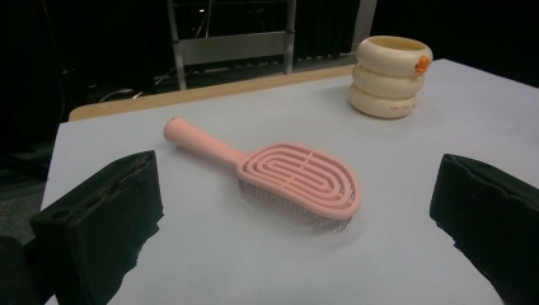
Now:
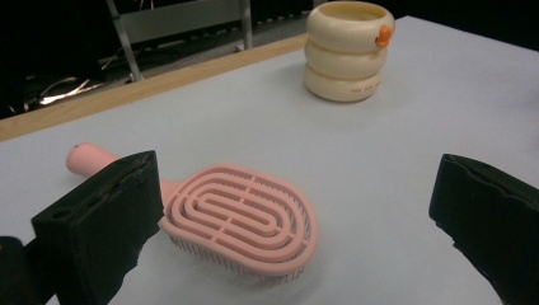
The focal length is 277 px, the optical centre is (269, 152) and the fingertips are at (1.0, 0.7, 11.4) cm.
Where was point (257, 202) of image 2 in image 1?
[313, 170]
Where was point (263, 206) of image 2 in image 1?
[318, 173]
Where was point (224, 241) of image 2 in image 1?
[290, 188]
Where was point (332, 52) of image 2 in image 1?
[377, 74]
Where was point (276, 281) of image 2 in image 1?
[324, 232]
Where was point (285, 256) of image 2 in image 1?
[336, 206]
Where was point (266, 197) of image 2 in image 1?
[320, 167]
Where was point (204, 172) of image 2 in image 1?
[271, 146]
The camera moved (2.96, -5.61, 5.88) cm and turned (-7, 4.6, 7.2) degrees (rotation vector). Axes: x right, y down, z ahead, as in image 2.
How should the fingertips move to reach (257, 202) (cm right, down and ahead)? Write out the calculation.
Same point in image 1: (313, 170)
Lens distortion: small
Without the rotation = (313, 170) rotated by (7, -4.6, -7.2) degrees = (290, 132)
Disparity in y = 132 - 202 = -70 px
Pixels from centre = 132 - 152 = -20 px
Depth = (focal length * move down - pixels from centre * move ahead) / disparity = (277 * (-5.61) - (-20) * 5.88) / (-70) = (-1553.97 - (-117.6)) / (-70) = -1436.37 / (-70) = 20.5 cm
Right of the camera = (x - centre x) * depth / focal length = (257 - 269) * 20.5 / 277 = -0.9 cm
Down from the camera = (y - centre y) * depth / focal length = (202 - 152) * 20.5 / 277 = 3.7 cm
From the fingertips = (right, down, depth) - fingertips = (-0.9, 3.7, 20.5) - (1.0, 0.7, 11.4) = (-1.9, 3.0, 9.1) cm
Would closing now pinch that exact spot? no
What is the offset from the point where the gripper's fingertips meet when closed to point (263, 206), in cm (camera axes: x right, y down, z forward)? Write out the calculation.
Same point in image 1: (318, 173)
Lens distortion: small
Without the rotation = (318, 173) rotated by (7, -4.6, -7.2) degrees = (295, 134)
Disparity in y = 134 - 206 = -72 px
Pixels from centre = 134 - 152 = -18 px
Depth = (focal length * move down - pixels from centre * move ahead) / disparity = (277 * (-5.61) - (-18) * 5.88) / (-72) = (-1553.97 - (-105.84)) / (-72) = -1448.13 / (-72) = 20.1 cm
Right of the camera = (x - centre x) * depth / focal length = (263 - 269) * 20.1 / 277 = -0.4 cm
Down from the camera = (y - centre y) * depth / focal length = (206 - 152) * 20.1 / 277 = 3.9 cm
From the fingertips = (right, down, depth) - fingertips = (-0.4, 3.9, 20.1) - (1.0, 0.7, 11.4) = (-1.4, 3.2, 8.7) cm
Would closing now pinch that exact spot? no
